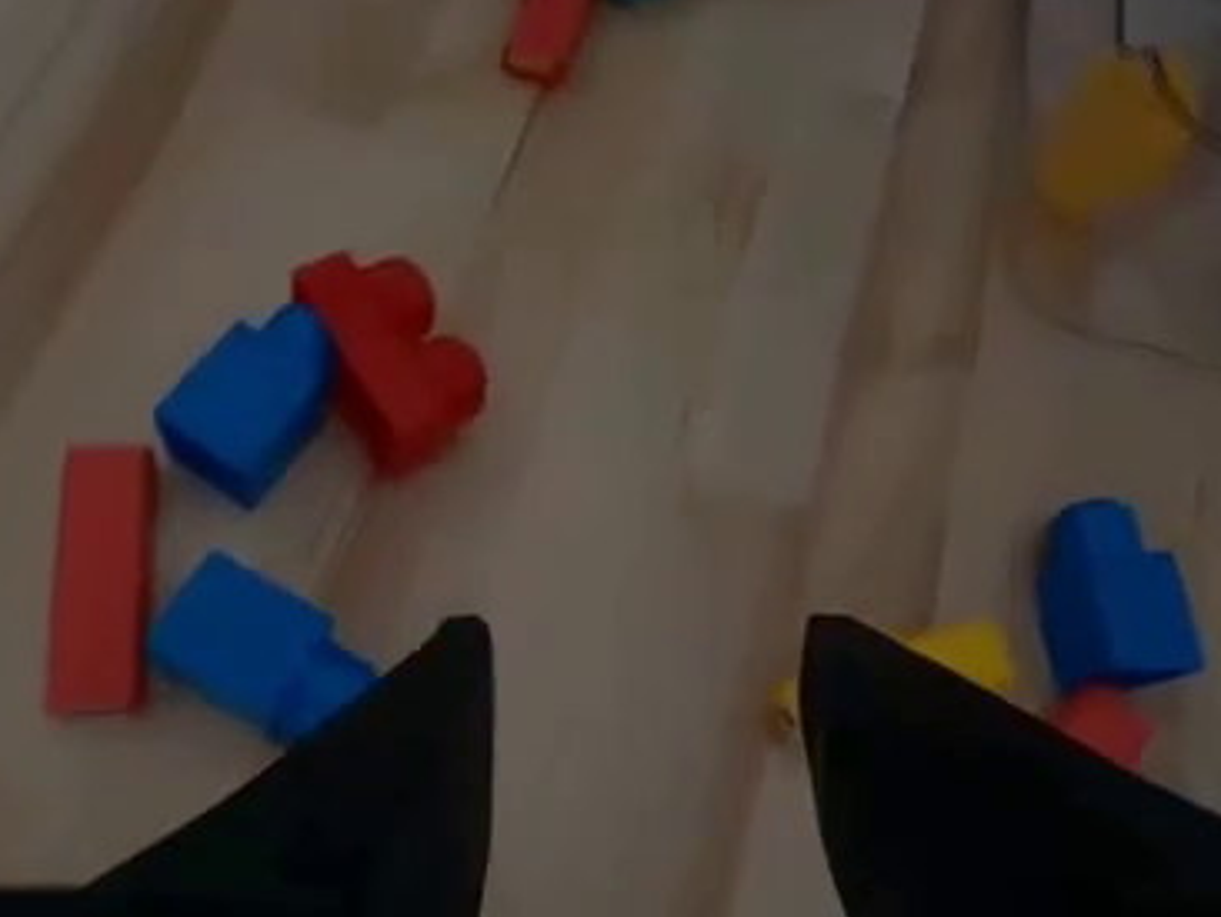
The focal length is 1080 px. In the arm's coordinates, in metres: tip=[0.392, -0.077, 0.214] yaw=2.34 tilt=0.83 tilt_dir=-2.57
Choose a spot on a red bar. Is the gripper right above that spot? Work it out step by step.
Red bar: at (98, 571)
Where the gripper would land: (439, 892)
Gap right in the picture ≈ -0.100 m
Gap up in the picture ≈ 0.079 m
Picture right, in the arm's axes = (cos(yaw), sin(yaw)) = (cos(2.34), sin(2.34)) = (-0.696, 0.718)
Picture up, in the arm's axes = (-sin(yaw), cos(yaw)) = (-0.718, -0.696)
Move = gap right × picture right + gap up × picture up = -0.100 × (-0.696, 0.718) + 0.079 × (-0.718, -0.696) = (0.013, -0.127) m
New position = tip + move = (0.392, -0.077) + (0.013, -0.127) = (0.405, -0.204) m
Length of the move = √(0.013² + (-0.127)²) = 0.128 m
Lined up (within 0.02 m)? 0.128 ≥ 0.02, so no
